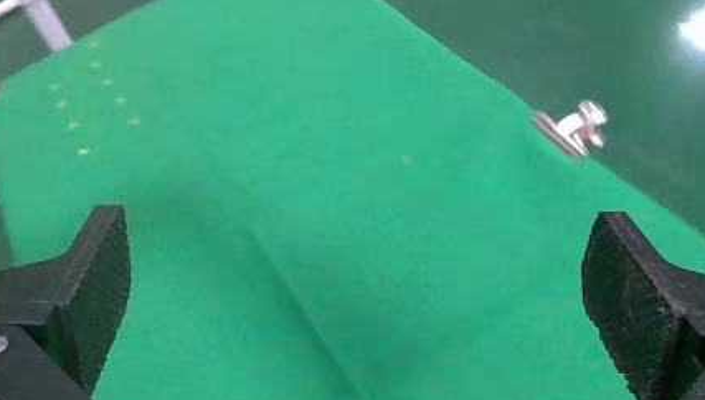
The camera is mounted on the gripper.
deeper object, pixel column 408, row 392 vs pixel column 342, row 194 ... pixel column 342, row 194
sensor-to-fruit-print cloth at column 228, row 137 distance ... not in frame
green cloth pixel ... column 306, row 166
